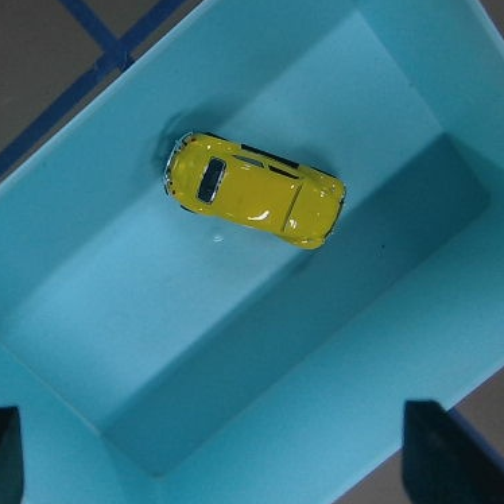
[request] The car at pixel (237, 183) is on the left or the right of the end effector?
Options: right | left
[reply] right
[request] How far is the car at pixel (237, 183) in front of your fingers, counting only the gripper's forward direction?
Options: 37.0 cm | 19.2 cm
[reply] 19.2 cm
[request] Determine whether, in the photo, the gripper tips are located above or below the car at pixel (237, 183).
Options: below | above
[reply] below
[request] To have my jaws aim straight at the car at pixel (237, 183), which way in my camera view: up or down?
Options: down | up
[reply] up
